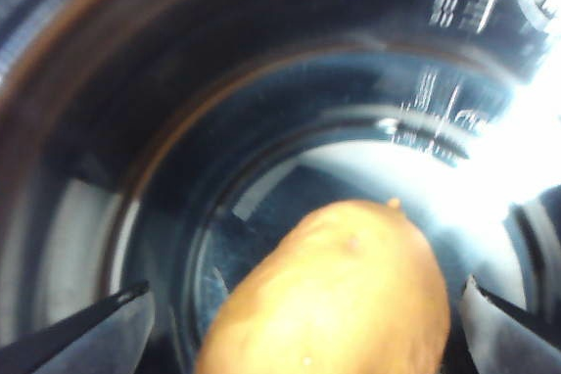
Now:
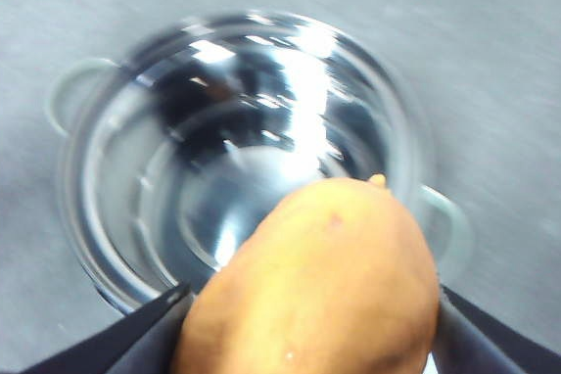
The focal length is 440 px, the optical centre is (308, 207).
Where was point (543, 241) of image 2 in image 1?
out of view
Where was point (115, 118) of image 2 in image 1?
out of view
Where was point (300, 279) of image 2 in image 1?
moved
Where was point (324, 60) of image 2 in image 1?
out of view
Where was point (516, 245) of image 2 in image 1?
out of view
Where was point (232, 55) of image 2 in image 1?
out of view
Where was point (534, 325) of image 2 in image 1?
out of view
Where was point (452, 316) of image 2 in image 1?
on the gripper
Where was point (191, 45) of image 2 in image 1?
out of view
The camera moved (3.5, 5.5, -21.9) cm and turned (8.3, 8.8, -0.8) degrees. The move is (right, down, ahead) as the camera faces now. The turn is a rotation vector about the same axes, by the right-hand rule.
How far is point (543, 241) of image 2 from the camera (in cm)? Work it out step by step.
Same point in image 1: out of view, so can't triangulate
Depth by eye ≈ 41.0 cm
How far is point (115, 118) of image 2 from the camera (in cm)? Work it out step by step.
Same point in image 1: out of view, so can't triangulate
Depth by eye ≈ 31.0 cm
